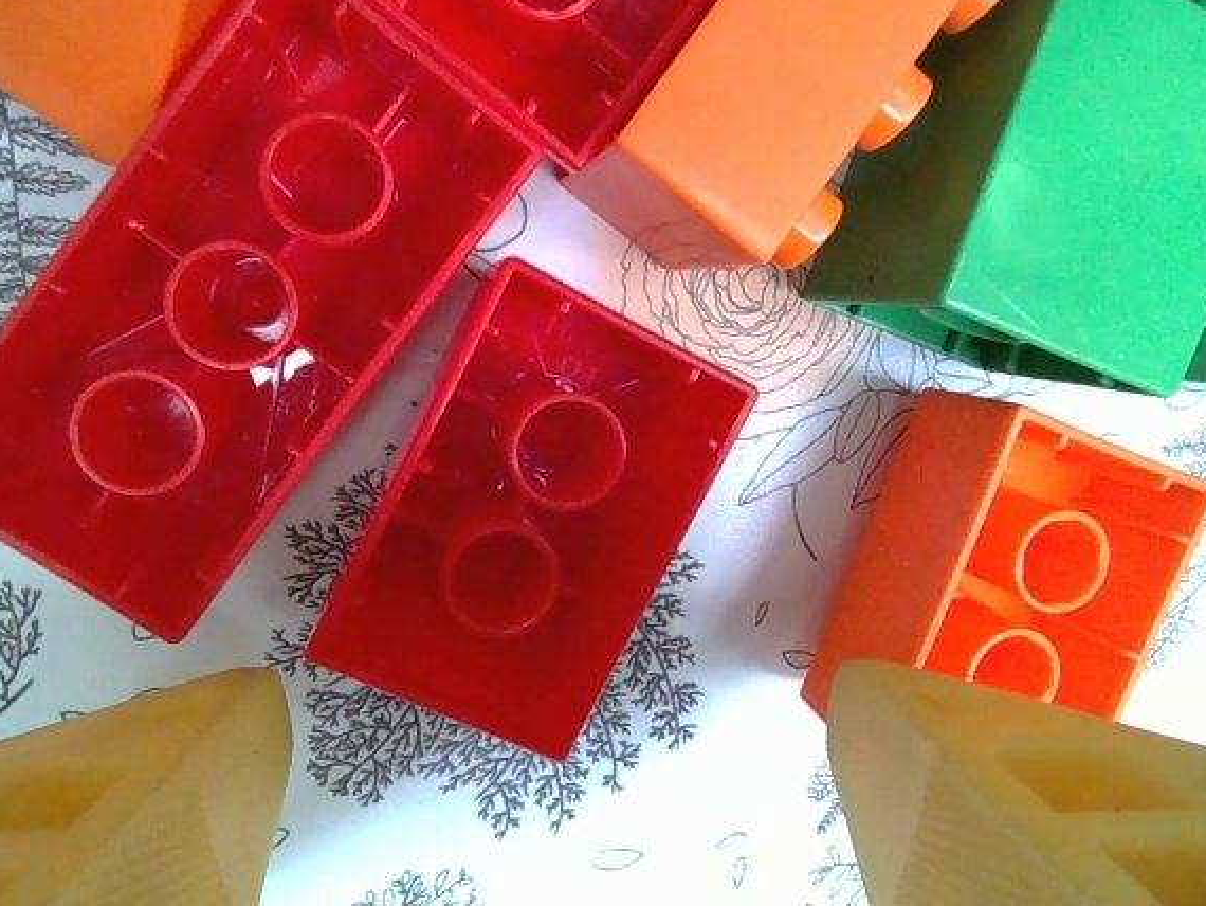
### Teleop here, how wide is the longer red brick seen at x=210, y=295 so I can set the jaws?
3.1 cm.

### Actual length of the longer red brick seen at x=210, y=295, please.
6.3 cm.

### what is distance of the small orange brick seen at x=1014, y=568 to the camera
10.3 cm.

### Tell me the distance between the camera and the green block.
8.4 cm.

